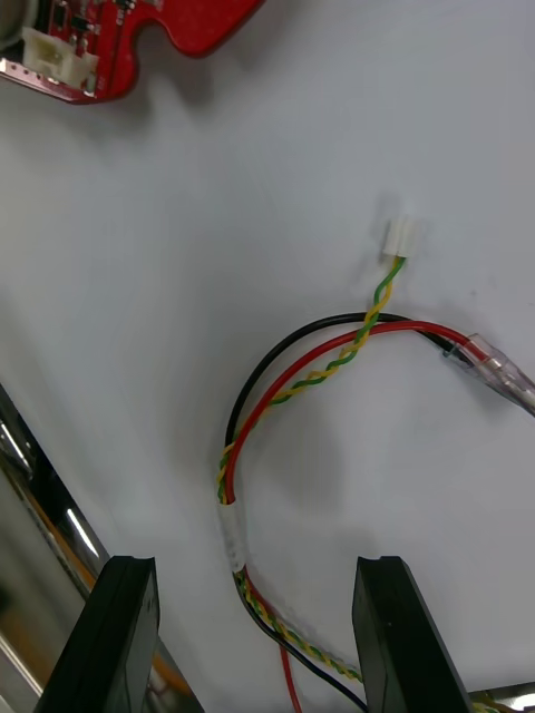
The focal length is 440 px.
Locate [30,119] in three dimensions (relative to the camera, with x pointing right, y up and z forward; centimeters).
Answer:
(-4.4, 4.6, 8.5)

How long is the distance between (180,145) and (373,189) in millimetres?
40

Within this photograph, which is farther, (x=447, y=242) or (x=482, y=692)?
(x=482, y=692)

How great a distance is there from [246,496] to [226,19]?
0.334 feet

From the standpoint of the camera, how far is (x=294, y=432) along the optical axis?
10.9cm

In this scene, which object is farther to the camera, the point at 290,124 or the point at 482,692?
the point at 482,692

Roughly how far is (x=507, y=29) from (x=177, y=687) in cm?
19.4

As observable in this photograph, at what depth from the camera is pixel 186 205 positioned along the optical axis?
9.0 cm

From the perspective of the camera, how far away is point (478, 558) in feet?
0.403

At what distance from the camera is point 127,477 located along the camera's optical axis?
0.115 m

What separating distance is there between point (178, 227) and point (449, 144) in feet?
0.185

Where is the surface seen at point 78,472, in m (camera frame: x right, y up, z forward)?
(-0.047, -0.031, 0.115)

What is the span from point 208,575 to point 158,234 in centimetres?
9.6

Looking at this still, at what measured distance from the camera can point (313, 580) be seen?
0.417 ft

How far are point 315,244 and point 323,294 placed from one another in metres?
0.011

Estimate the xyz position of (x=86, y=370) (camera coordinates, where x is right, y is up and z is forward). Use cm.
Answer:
(-4.1, -0.3, 10.4)

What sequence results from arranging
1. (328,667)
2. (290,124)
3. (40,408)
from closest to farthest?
(290,124) < (40,408) < (328,667)

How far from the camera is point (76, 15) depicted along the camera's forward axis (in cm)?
7.0

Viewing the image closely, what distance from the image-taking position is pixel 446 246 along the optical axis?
9.2 cm

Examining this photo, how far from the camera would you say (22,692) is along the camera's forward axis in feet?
0.343

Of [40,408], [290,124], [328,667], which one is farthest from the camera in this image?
[328,667]

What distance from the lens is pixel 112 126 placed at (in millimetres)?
85

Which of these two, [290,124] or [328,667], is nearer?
[290,124]
